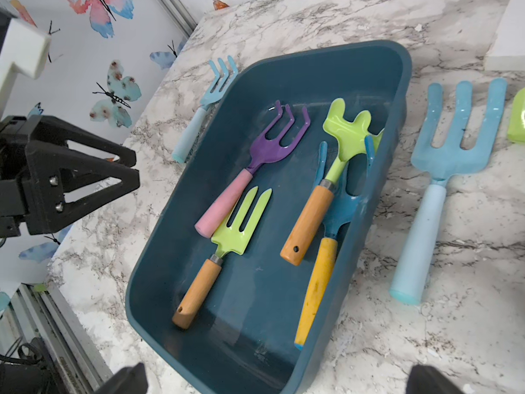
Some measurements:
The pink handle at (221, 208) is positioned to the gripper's left.
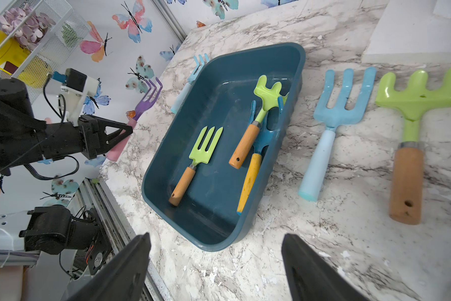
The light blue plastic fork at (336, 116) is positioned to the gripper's right.
